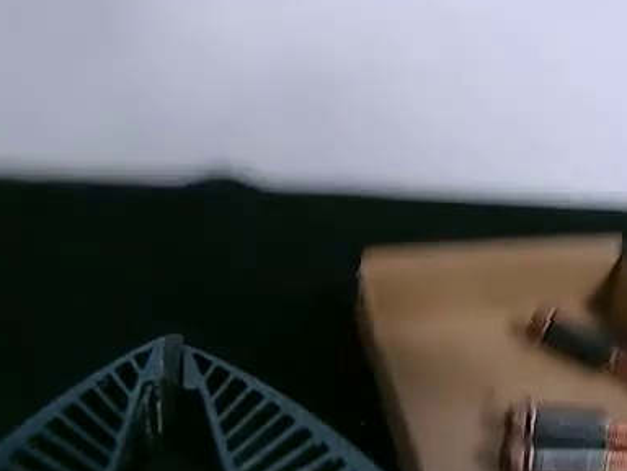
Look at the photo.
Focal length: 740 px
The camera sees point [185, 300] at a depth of 424 mm.
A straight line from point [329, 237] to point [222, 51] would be 143 mm long.
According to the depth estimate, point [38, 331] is 395 mm from the camera.
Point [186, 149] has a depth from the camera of 535 mm.
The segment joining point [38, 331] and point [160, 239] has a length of 104 mm.
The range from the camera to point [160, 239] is 470 mm.
